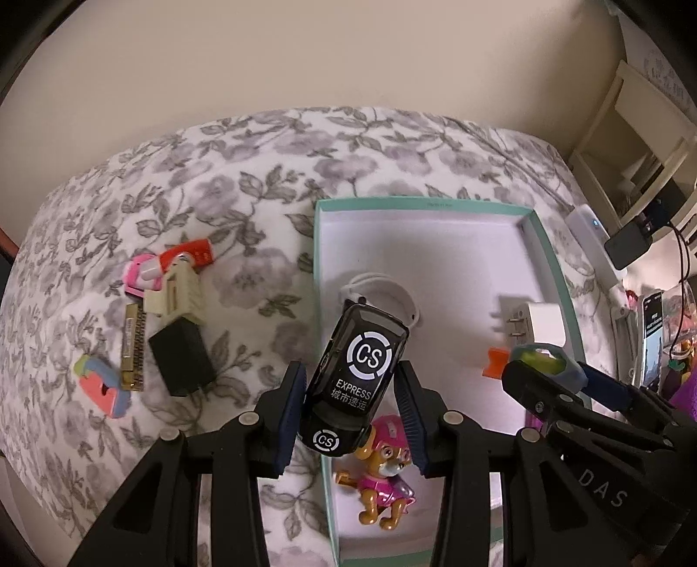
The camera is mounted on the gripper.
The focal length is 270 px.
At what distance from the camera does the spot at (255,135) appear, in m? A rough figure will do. 0.31
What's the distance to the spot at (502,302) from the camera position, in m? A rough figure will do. 0.22
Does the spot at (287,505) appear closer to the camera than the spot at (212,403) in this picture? Yes.
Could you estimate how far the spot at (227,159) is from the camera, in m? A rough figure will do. 0.29
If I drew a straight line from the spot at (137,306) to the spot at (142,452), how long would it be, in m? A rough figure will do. 0.14
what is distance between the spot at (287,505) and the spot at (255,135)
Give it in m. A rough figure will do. 0.43
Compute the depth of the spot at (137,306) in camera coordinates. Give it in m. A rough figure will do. 0.20
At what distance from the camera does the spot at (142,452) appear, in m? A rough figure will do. 0.16
